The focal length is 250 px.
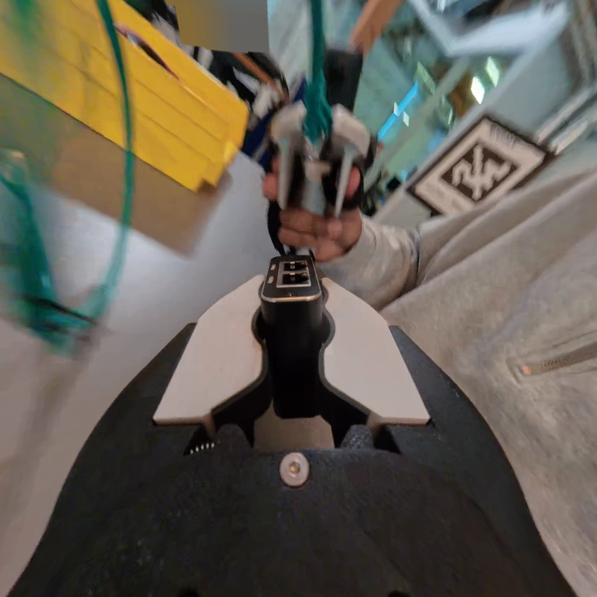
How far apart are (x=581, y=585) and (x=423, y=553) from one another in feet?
0.76

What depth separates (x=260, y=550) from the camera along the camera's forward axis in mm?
40

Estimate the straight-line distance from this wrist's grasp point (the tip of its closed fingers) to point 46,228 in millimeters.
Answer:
186

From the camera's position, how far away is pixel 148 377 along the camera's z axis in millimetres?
74

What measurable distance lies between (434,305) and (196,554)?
1.017 feet

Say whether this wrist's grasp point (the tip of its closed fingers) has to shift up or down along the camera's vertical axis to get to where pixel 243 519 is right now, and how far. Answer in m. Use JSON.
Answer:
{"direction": "down", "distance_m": 0.048}

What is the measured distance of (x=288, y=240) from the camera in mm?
249

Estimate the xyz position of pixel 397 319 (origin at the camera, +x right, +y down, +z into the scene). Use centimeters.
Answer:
(12.8, 2.7, 32.2)

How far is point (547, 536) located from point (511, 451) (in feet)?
0.17

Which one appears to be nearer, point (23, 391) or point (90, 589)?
point (90, 589)

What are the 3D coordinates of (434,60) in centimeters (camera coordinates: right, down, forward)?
(214.5, -375.6, 395.8)

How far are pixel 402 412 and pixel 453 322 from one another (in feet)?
0.82

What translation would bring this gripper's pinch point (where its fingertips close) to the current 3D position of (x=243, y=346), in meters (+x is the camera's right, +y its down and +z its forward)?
(-0.017, 0.025, -0.060)

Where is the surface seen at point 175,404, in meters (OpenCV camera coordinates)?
(-0.032, 0.028, 0.066)

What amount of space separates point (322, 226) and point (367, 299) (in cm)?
21.7

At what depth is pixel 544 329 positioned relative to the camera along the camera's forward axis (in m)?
0.22

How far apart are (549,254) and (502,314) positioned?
0.243 feet

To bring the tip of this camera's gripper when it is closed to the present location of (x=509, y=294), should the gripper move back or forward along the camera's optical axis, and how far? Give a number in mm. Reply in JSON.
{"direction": "forward", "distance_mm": 106}

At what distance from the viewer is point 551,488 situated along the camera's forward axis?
0.18m

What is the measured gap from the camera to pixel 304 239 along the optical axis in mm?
247

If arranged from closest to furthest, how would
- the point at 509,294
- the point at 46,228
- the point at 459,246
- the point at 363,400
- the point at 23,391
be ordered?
the point at 363,400, the point at 23,391, the point at 46,228, the point at 509,294, the point at 459,246

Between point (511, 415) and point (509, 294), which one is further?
point (509, 294)

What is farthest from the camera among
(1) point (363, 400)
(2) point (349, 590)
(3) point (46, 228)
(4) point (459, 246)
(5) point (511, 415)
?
(4) point (459, 246)

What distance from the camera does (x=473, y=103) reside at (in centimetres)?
348.2

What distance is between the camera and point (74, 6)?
22.4 centimetres

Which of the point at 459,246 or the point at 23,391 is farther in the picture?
the point at 459,246

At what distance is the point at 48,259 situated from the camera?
0.17 m
